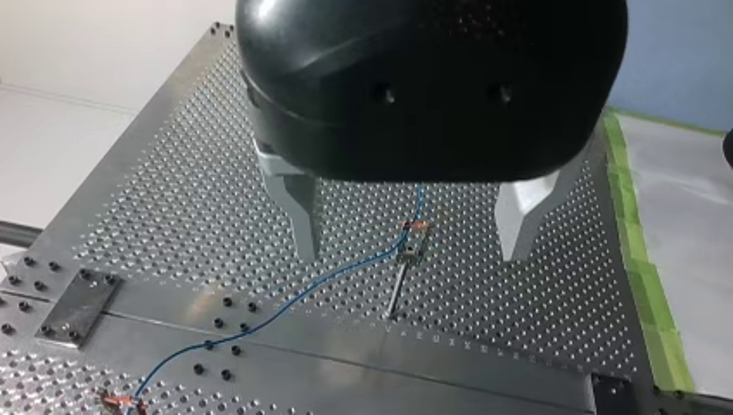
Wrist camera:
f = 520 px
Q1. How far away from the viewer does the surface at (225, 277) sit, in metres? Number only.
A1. 0.660

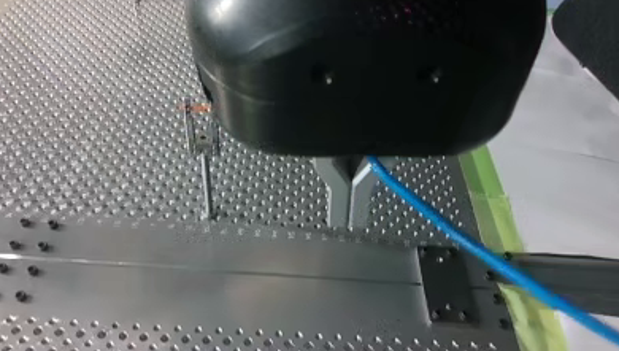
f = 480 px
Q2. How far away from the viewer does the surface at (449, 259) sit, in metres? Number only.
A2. 0.560

